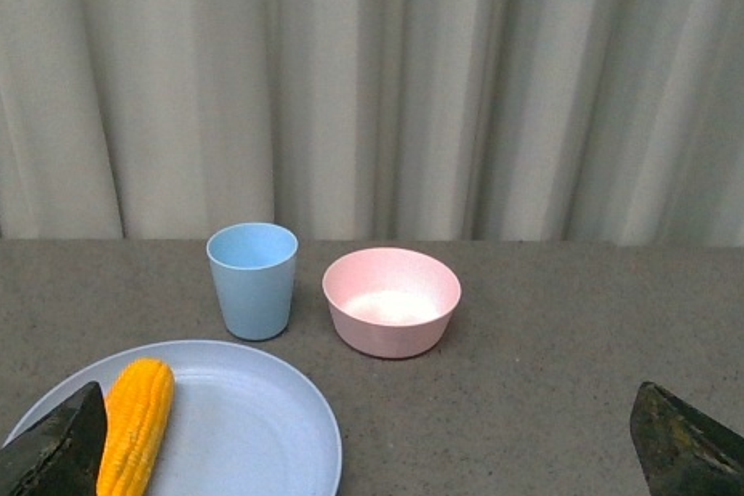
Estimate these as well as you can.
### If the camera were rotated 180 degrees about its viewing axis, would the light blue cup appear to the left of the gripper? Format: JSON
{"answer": "no"}

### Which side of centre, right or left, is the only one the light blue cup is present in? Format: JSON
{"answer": "left"}

